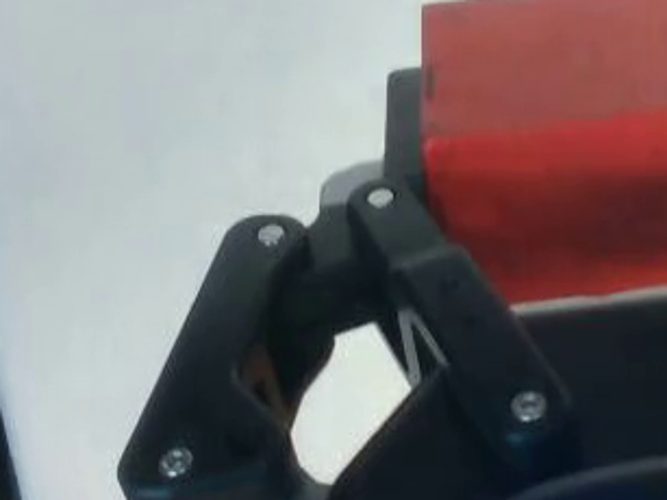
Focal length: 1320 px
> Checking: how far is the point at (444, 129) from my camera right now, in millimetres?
187 mm
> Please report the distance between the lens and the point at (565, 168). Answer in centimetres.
18.4 cm
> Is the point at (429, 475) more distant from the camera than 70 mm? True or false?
true
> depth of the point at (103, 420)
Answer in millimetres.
515 mm
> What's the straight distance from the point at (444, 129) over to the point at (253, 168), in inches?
9.8 in
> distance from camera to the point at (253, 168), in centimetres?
43.1 cm
